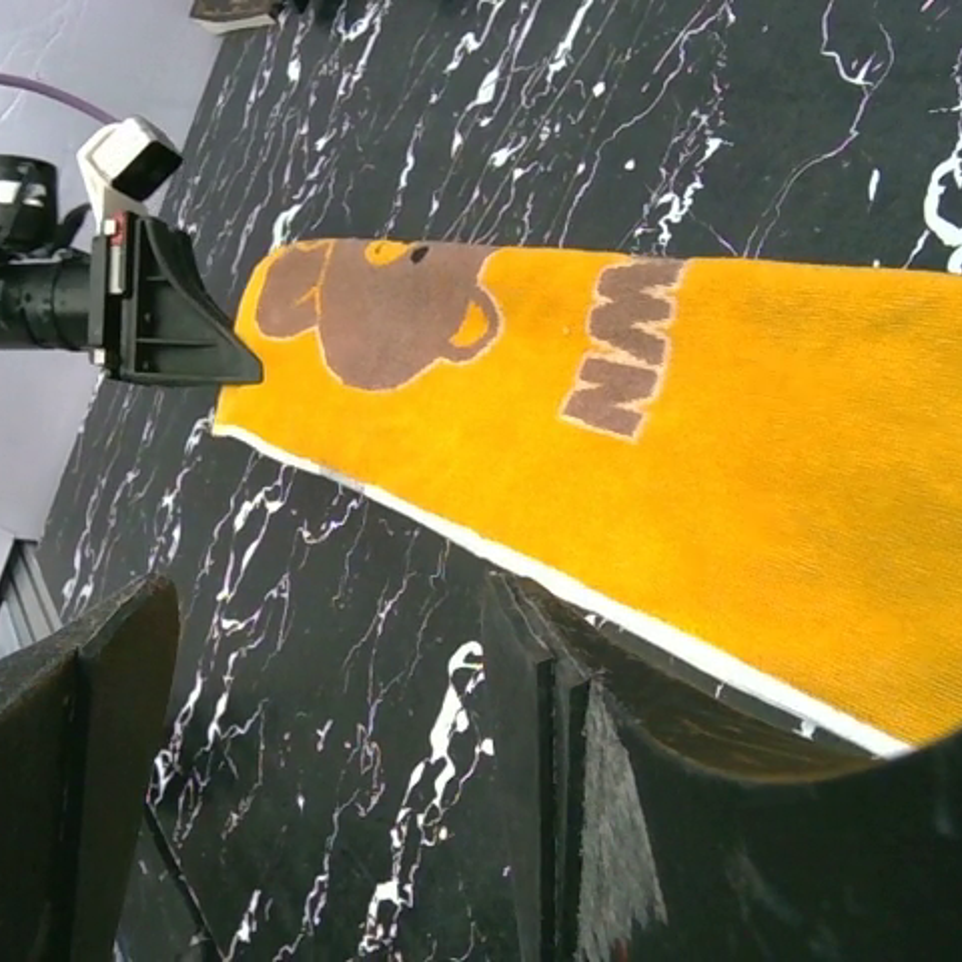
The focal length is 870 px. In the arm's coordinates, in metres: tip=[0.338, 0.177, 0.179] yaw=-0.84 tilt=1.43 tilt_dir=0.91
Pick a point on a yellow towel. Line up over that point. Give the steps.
Yellow towel: at (866, 469)
Going straight down, the gripper lands at: (790, 710)
Error right in the image ≈ 0.037 m
Error up in the image ≈ 0.059 m
Image right, in the arm's axes = (cos(yaw), sin(yaw)) = (cos(-0.84), sin(-0.84)) = (0.667, -0.745)
Image up, in the arm's axes = (-sin(yaw), cos(yaw)) = (0.745, 0.667)
Move = error right * image right + error up * image up = 0.037 * (0.667, -0.745) + 0.059 * (0.745, 0.667) = (0.069, 0.012) m
Goal = tip + move = (0.338, 0.177) + (0.069, 0.012) = (0.407, 0.189) m
Distance to move = sqrt(0.069^2 + 0.012^2) = 0.070 m
Lined up to begin with (within 0.02 m)? 0.070 >= 0.02, so no
